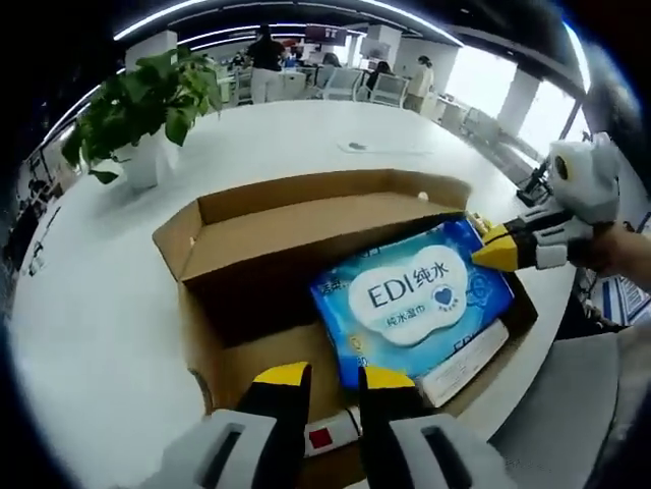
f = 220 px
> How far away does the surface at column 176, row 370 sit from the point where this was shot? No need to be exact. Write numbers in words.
Fifteen centimetres.
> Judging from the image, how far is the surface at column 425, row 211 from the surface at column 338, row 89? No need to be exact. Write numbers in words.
Two hundred sixty-two centimetres.
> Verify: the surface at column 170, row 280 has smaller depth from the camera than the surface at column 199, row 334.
No.
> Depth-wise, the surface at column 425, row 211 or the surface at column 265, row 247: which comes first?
The surface at column 265, row 247.
